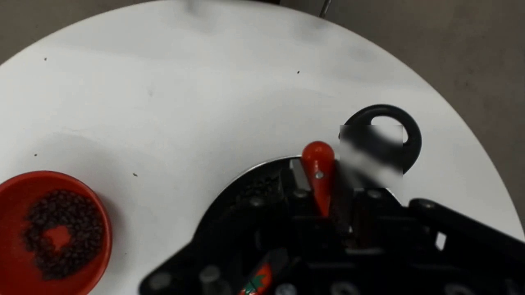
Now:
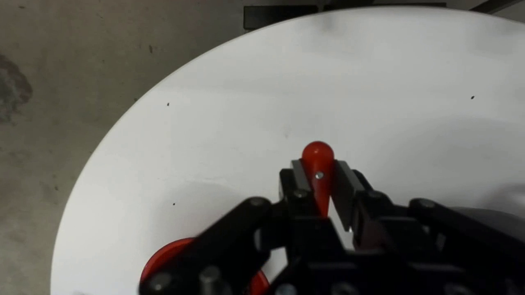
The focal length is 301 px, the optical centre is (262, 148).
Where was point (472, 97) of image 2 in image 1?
[297, 72]
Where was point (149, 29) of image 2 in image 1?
hidden
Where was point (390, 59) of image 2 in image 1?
[237, 38]
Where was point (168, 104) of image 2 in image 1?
[45, 59]
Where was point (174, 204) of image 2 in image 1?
[35, 155]
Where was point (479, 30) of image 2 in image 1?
[300, 23]
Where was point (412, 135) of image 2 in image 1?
[255, 100]
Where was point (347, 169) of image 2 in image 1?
on the gripper
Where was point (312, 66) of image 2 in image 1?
[177, 37]
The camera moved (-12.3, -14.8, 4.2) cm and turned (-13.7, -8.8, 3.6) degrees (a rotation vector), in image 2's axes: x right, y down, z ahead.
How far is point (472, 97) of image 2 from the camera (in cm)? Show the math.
Match in image 1: (297, 72)
Lens distortion: small
Corrected for the turn = (297, 72) rotated by (13.7, 8.8, -3.6) degrees = (343, -19)
Shift in x = 343 - 472 = -129 px
Pixels from centre = 343 - 262 = 81 px
Depth = (focal length × move right - pixels from centre × move ahead) / shift = (301 × (-12.3) - 81 × 4.2) / (-129) = (-3702.3 - 340.2) / (-129) = -4042.5 / (-129) = 31.3 cm
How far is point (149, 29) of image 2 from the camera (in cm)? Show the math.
Match in image 1: hidden, so can't triangulate
Depth by eye ≈ 107.0 cm
